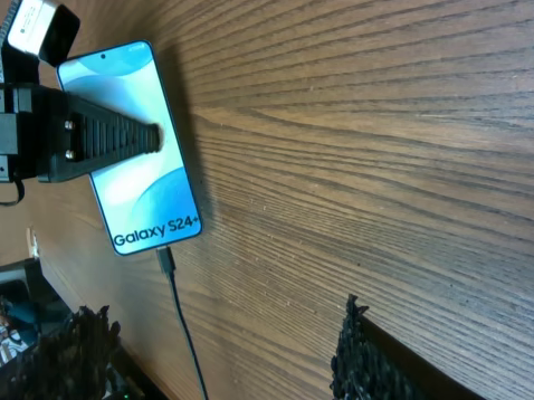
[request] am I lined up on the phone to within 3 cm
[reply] Nope.
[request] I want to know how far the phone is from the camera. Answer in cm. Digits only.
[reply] 28.4
